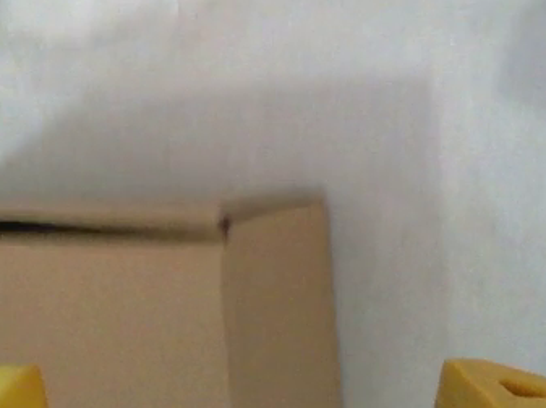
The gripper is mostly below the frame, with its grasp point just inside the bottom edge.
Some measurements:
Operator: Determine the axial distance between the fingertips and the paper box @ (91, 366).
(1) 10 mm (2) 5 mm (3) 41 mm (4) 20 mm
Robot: 3
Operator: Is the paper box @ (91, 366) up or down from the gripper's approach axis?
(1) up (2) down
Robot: 2
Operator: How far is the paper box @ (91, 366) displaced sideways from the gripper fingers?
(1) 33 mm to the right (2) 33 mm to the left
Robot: 2
